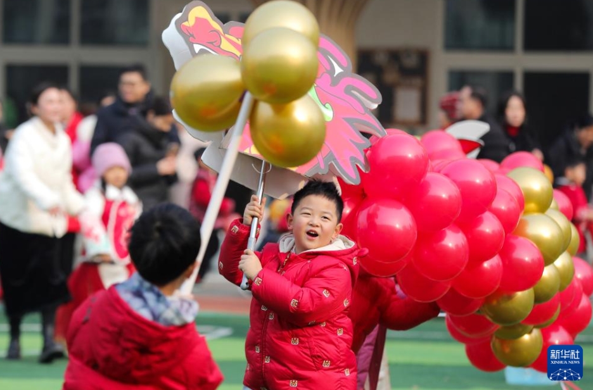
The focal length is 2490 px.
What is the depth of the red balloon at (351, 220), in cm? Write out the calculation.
Edges: (355, 195), (347, 237)
True span ≈ 17.7 cm
Span in the image = √((355 - 347)² + (237 - 195)²) = 43 px
Depth = focal length · true span / span in the image = 2490 · 17.7 / 43 = 1025.0 cm
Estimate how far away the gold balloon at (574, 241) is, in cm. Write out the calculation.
Edges: (575, 226), (571, 255)
True span ≈ 14.8 cm
Span in the image = √((575 - 571)² + (255 - 226)²) = 29 px
Depth = focal length · true span / span in the image = 2490 · 14.8 / 29 = 1270.8 cm
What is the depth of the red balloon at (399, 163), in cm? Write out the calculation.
Edges: (395, 133), (395, 199)
True span ≈ 26.6 cm
Span in the image = 199 - 133 = 66 px
Depth = focal length · true span / span in the image = 2490 · 26.6 / 66 = 1003.5 cm
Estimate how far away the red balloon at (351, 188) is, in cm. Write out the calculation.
Edges: (337, 177), (362, 199)
True span ≈ 14.0 cm
Span in the image = √((362 - 337)² + (199 - 177)²) = 33 px
Depth = focal length · true span / span in the image = 2490 · 14.0 / 33 = 1056.4 cm
